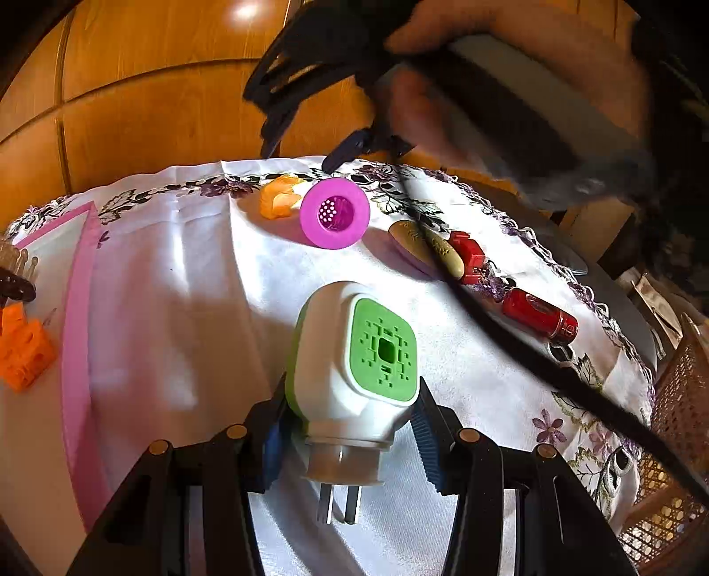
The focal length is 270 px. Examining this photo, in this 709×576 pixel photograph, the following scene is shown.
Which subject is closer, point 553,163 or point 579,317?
point 553,163

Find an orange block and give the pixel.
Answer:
(22, 349)

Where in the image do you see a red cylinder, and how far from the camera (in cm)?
[540,317], 17.8 cm

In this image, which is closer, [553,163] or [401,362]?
[553,163]

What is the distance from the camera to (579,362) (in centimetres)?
17.2

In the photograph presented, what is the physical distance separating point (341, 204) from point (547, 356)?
204 mm

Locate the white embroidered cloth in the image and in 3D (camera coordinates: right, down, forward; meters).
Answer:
(177,288), at (-0.109, -0.013, 0.145)

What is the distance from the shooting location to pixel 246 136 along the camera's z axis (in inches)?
13.89

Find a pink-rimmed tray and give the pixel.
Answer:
[79,310]

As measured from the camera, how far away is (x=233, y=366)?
0.396ft

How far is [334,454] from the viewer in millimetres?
81

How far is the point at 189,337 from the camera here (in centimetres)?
12.4

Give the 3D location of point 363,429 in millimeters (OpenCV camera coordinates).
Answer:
(4, 39, 83)

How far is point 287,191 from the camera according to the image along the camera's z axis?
22.7cm

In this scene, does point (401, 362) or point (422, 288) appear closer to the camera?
point (401, 362)

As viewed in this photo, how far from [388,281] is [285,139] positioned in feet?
1.174

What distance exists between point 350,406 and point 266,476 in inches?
1.34

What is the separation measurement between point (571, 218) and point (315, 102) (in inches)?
47.74

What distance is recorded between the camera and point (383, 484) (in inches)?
3.80

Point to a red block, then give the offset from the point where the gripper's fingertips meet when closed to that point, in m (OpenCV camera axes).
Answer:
(469,262), offset (0.093, -0.073, 0.070)

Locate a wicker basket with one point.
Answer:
(678,420)

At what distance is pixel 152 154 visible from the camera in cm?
29.2

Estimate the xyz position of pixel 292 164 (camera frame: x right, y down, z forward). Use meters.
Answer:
(-0.084, -0.206, 0.341)
